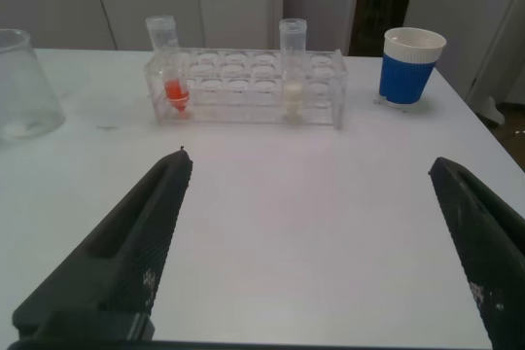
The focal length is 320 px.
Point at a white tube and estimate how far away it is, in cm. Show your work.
Position in the image: (294, 72)
Edges: (293, 18), (293, 121)
Span in the image = 121 - 18 = 103 px
True span ~ 11.9 cm
Distance = focal length * true span / span in the image = 320 * 11.9 / 103 = 37.0 cm
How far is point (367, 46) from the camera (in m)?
2.416
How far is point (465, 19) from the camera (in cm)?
134.9
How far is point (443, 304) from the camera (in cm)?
23.9
